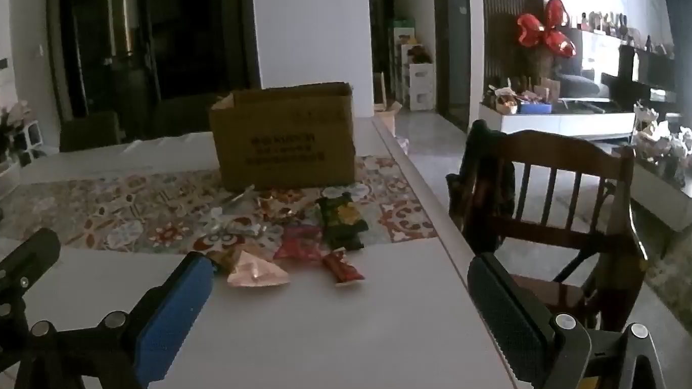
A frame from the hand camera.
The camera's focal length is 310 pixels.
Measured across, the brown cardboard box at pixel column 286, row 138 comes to 22.7 cm.
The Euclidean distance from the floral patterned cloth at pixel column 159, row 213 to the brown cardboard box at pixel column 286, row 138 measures 25.7 cm.
